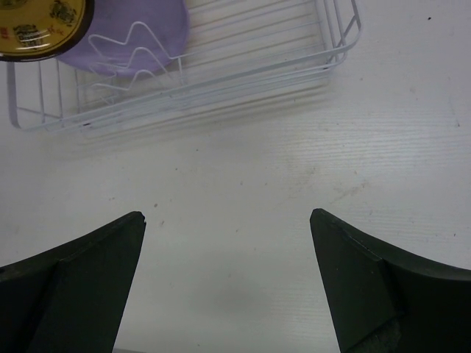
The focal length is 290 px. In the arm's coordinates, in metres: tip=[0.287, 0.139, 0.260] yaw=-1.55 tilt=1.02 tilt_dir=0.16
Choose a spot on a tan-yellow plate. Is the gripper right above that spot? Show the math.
Tan-yellow plate: at (40, 29)
Going straight down, the gripper lands at: (274, 216)
Gap right in the image: about -0.188 m
Gap up in the image: about 0.171 m
Image right, in the arm's axes = (cos(yaw), sin(yaw)) = (cos(-1.55), sin(-1.55)) = (0.021, -1.000)
Image up, in the arm's axes = (-sin(yaw), cos(yaw)) = (1.000, 0.021)
Move = gap right * image right + gap up * image up = -0.188 * (0.021, -1.000) + 0.171 * (1.000, 0.021) = (0.167, 0.192) m
Target = tip + move = (0.287, 0.139) + (0.167, 0.192) = (0.454, 0.331) m
Distance to move = sqrt(0.167^2 + 0.192^2) = 0.254 m
Lined up (within 0.02 m)? 0.254 >= 0.02, so no
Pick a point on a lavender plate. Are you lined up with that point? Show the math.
Lavender plate: at (152, 27)
Going straight down, the gripper lands at: (274, 216)
Gap right in the image: about -0.131 m
Gap up in the image: about 0.229 m
Image right, in the arm's axes = (cos(yaw), sin(yaw)) = (cos(-1.55), sin(-1.55)) = (0.021, -1.000)
Image up, in the arm's axes = (-sin(yaw), cos(yaw)) = (1.000, 0.021)
Move = gap right * image right + gap up * image up = -0.131 * (0.021, -1.000) + 0.229 * (1.000, 0.021) = (0.226, 0.136) m
Target = tip + move = (0.287, 0.139) + (0.226, 0.136) = (0.513, 0.275) m
Distance to move = sqrt(0.226^2 + 0.136^2) = 0.264 m
Lined up (within 0.02 m)? 0.264 >= 0.02, so no
